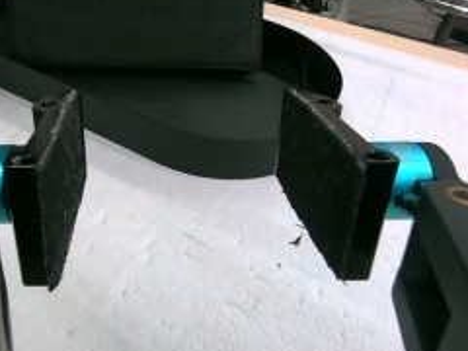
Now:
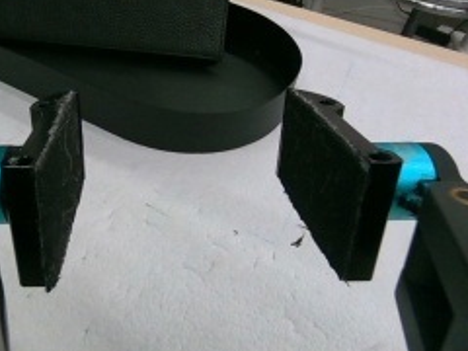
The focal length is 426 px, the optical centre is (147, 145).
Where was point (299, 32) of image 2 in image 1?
[334, 47]
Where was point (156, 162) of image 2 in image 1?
[194, 189]
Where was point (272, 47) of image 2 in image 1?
[308, 65]
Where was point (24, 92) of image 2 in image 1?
hidden
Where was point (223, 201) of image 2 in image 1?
[264, 231]
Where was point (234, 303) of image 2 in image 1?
[282, 343]
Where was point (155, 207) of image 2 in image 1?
[194, 238]
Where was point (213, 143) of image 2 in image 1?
[252, 169]
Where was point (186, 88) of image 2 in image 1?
[220, 109]
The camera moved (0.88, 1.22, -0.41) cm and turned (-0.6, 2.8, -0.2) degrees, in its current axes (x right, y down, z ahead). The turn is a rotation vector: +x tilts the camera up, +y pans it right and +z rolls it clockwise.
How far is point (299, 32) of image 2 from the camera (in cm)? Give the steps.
Match in image 1: (334, 47)
Lens distortion: small
Corrected for the turn = (334, 47) rotated by (0.6, -2.8, 0.2) degrees = (310, 45)
Parallax in y = 45 - 32 = 13 px
Pixels from centre = 45 - 145 = -100 px
Depth = (focal length * move down - pixels from centre * move ahead) / parallax = (426 * 1.22 - (-100) * (-0.41)) / 13 = (519.72 - 41) / 13 = 478.72 / 13 = 36.8 cm
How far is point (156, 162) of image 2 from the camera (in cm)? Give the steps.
Match in image 1: (194, 189)
Lens distortion: small
Corrected for the turn = (194, 189) rotated by (0.6, -2.8, 0.2) degrees = (173, 184)
Parallax in y = 184 - 162 = 22 px
Pixels from centre = 184 - 145 = 39 px
Depth = (focal length * move down - pixels from centre * move ahead) / parallax = (426 * 1.22 - 39 * (-0.41)) / 22 = (519.72 - (-15.99)) / 22 = 535.71 / 22 = 24.4 cm
